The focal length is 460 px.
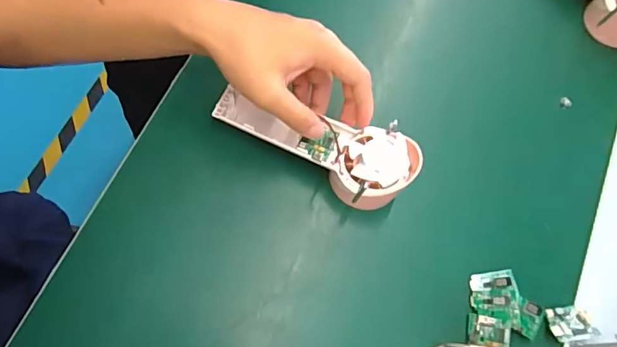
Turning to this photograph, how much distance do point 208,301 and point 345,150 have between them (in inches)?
8.90

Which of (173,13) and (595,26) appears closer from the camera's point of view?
(173,13)

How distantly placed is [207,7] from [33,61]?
0.551 ft

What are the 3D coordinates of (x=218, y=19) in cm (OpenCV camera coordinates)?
(-7.0, -11.4, 34.5)

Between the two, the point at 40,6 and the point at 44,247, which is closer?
the point at 40,6

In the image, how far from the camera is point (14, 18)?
33.5 centimetres

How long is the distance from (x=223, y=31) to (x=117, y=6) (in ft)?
0.271

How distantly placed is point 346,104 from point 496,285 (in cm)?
19.4

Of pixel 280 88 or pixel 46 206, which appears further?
pixel 46 206

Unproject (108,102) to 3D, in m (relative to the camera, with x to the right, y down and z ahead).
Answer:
(-0.559, -0.198, 1.215)

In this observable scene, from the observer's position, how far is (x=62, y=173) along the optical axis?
110.2 cm

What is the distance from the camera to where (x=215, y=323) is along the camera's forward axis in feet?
1.561

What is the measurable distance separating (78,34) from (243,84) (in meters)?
0.136

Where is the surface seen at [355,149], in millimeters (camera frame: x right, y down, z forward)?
(36, -19, 401)

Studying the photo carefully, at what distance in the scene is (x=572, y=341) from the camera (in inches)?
15.14

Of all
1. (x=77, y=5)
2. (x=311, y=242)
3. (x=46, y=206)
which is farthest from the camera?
(x=46, y=206)

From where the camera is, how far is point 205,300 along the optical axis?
1.590ft

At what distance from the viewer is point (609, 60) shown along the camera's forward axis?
0.535 metres

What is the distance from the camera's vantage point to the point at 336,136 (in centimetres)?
40.6

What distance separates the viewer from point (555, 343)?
1.269ft

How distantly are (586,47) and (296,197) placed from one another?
349 millimetres

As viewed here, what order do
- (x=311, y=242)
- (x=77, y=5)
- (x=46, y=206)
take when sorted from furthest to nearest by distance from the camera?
(x=46, y=206)
(x=311, y=242)
(x=77, y=5)

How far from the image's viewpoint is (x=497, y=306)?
0.383 metres
